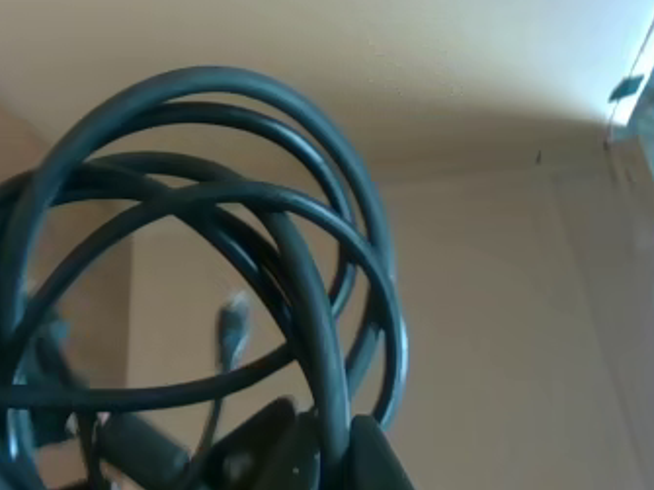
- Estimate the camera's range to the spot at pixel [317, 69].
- 71.6 cm
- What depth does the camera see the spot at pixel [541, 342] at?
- 84.4 cm
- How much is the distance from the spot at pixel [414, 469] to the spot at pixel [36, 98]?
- 63.4 cm
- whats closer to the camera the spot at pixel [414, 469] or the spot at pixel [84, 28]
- The spot at pixel [84, 28]
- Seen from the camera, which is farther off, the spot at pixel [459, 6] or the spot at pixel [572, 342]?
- The spot at pixel [572, 342]
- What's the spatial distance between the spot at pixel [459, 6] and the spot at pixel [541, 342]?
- 45.1 cm
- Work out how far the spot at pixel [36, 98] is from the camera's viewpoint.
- 70.3 cm
